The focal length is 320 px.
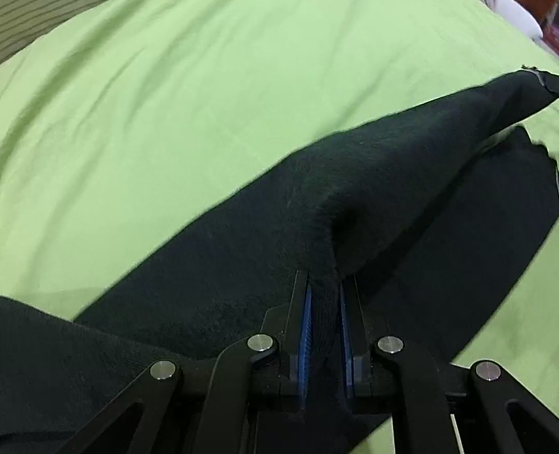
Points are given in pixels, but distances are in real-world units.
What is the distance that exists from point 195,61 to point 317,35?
120 mm

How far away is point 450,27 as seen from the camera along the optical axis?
1.009ft

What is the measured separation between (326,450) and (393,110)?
0.26 m

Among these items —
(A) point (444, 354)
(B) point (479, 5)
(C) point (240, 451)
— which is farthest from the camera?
(B) point (479, 5)

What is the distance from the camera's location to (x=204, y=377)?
71 millimetres

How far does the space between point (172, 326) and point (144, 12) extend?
280mm

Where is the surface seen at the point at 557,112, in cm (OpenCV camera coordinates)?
(36.1, -14.4, 27.9)

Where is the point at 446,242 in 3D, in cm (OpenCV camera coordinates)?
(11.5, 1.2, 19.9)

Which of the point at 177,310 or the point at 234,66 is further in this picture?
the point at 234,66

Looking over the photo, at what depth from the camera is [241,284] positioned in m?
0.17

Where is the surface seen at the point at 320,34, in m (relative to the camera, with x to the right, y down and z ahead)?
(0.035, -0.186, 0.267)

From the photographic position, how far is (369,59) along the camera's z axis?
0.26 meters

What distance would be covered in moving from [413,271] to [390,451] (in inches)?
4.79

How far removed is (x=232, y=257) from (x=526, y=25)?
4.902 feet

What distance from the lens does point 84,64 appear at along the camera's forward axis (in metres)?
0.22

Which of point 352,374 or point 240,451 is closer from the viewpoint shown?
point 240,451

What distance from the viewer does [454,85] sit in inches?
10.28

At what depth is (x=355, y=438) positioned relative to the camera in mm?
156

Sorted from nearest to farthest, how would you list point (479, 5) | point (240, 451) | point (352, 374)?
point (240, 451) → point (352, 374) → point (479, 5)

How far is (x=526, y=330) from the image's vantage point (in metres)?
0.18

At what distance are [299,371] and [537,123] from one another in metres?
0.38

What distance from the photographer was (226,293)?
17.3cm

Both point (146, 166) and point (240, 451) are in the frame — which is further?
point (146, 166)
